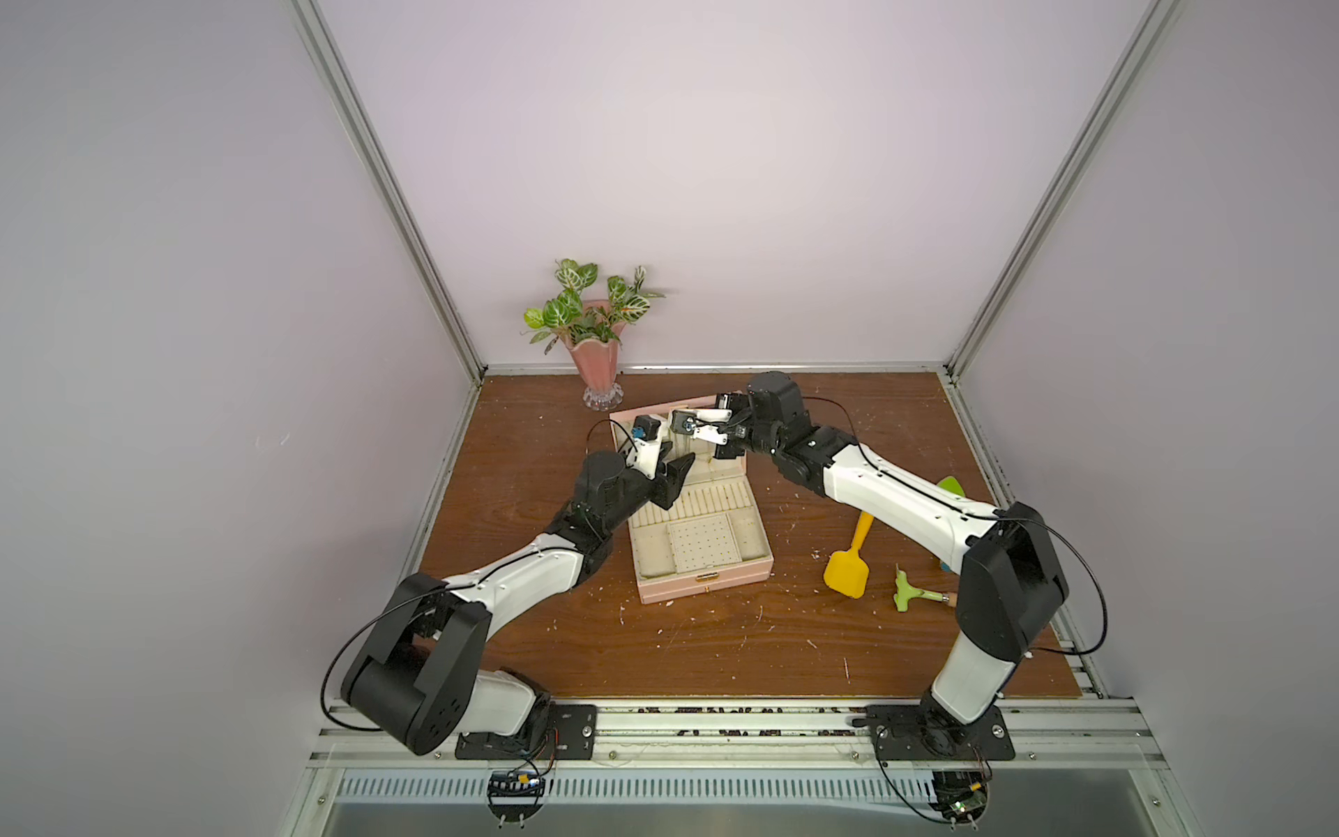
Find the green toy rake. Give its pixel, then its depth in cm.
(901, 600), 86.5 cm
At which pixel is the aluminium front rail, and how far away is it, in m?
(641, 731), 0.769 m
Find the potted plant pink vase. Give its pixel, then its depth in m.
(591, 330), 1.034 m
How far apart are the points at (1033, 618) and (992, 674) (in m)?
0.120
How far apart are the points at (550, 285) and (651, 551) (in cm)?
54.1
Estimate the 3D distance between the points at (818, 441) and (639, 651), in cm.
47.2
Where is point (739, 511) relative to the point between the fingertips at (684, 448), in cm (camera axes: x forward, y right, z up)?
6.7, 9.9, -11.8
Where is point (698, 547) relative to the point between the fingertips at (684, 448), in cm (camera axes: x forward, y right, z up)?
2.0, 2.4, -17.0
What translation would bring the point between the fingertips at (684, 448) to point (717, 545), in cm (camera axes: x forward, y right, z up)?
2.1, 5.7, -16.7
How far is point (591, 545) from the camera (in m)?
0.649
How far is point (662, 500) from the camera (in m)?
0.770
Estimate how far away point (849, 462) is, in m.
0.595
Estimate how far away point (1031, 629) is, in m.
0.469
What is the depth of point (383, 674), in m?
0.443
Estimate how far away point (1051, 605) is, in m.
0.486
